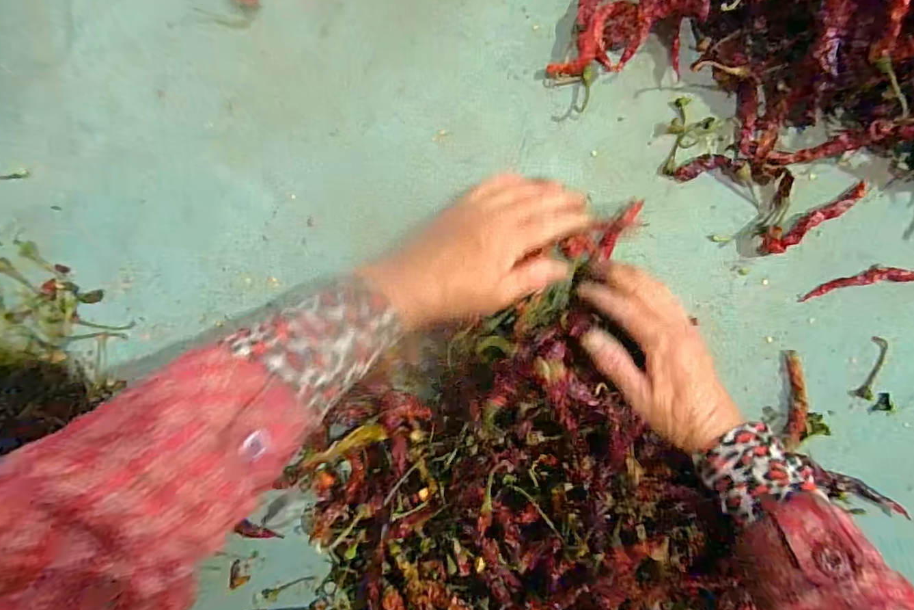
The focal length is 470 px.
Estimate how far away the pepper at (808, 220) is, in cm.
36.1
